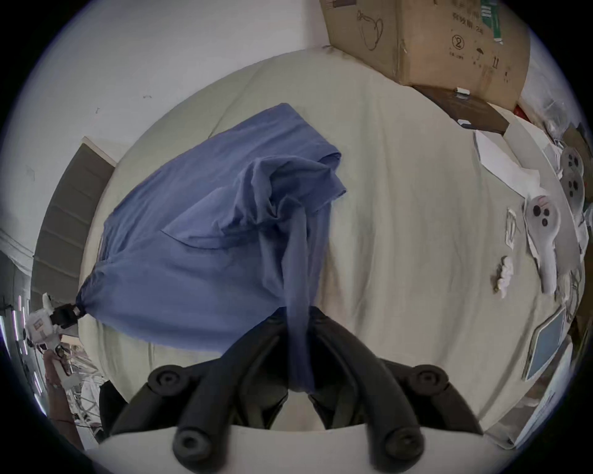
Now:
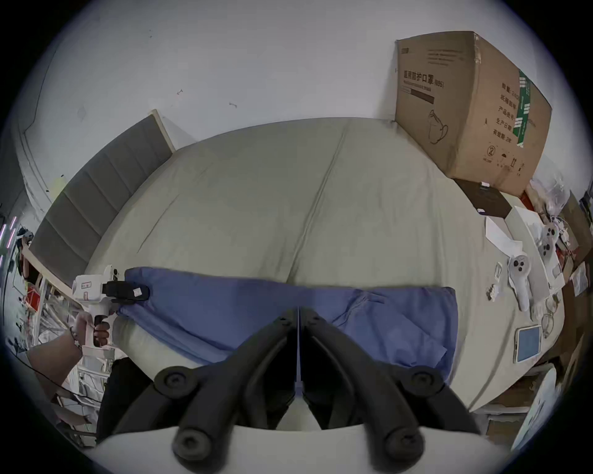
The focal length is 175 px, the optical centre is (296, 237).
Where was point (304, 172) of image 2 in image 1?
[191, 143]
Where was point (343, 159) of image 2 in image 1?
[240, 105]
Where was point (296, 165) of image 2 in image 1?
[187, 137]
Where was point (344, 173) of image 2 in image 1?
[233, 123]
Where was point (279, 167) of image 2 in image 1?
[173, 148]
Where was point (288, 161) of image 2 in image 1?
[182, 136]
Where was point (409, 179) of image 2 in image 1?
[332, 96]
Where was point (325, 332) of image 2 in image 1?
on the gripper
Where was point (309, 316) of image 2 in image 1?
on the gripper
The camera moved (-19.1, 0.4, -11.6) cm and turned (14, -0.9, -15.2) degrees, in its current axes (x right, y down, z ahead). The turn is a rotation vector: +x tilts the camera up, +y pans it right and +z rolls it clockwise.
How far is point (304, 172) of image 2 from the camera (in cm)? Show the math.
Match in image 1: (191, 143)
Lens distortion: too large to triangulate
Depth ≈ 46.4 cm
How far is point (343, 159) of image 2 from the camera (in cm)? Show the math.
Match in image 1: (240, 105)
Lens distortion: too large to triangulate
Depth ≈ 48.5 cm
